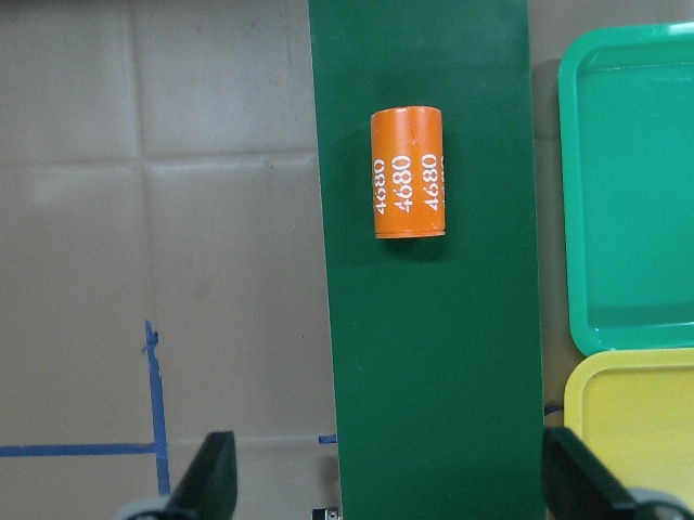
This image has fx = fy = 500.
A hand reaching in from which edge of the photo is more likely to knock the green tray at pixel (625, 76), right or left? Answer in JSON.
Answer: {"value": "right"}
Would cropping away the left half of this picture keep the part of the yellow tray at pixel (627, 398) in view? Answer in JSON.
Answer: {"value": "yes"}
